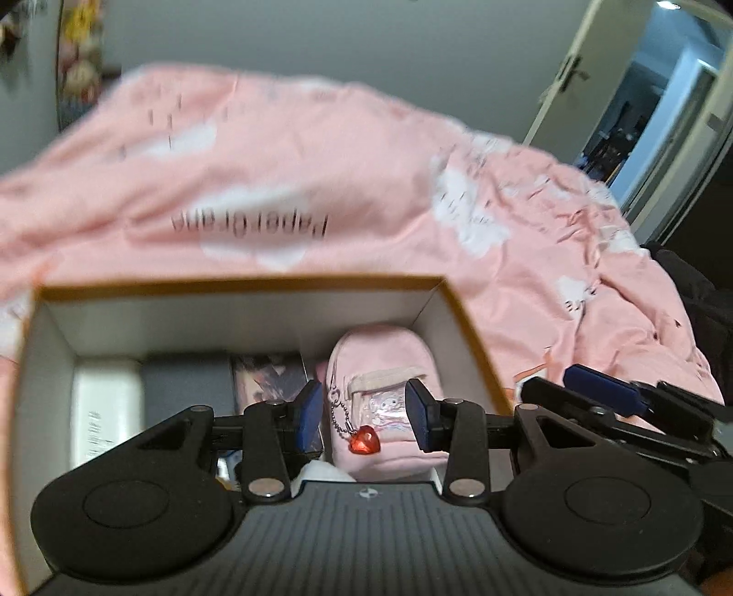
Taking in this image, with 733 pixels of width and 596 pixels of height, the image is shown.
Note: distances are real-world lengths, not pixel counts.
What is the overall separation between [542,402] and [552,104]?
2015 millimetres

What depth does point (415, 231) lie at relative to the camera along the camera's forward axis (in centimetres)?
41.4

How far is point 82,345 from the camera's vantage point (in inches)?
7.54

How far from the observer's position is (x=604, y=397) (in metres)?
0.169

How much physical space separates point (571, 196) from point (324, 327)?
35.21 inches

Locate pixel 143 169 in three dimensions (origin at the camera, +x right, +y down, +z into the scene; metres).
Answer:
(-0.278, -0.170, 0.332)

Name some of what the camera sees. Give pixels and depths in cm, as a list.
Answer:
- dark grey case (183,381): 22.5 cm
- picture-printed pack (270,372): 26.5 cm
- white case (106,413): 18.8 cm
- red heart charm (365,441): 21.7 cm
- orange-rimmed box (238,283): 20.5 cm
- pink pouch (385,362): 26.3 cm

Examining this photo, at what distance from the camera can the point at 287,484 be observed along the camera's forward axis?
6.3cm

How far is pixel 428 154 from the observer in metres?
0.477

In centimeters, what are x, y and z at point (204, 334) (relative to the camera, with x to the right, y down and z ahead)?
(-12.1, 2.0, 23.2)

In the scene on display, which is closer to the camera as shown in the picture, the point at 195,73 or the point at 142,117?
the point at 142,117

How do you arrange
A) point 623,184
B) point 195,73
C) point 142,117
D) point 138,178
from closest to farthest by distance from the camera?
point 138,178 < point 142,117 < point 195,73 < point 623,184

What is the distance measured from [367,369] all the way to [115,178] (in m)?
0.364

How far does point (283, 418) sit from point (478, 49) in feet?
6.595

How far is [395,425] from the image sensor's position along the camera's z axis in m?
0.233

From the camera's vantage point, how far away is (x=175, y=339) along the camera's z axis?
0.226 metres

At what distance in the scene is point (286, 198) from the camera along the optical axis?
1.177ft

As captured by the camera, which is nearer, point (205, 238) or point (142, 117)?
point (205, 238)
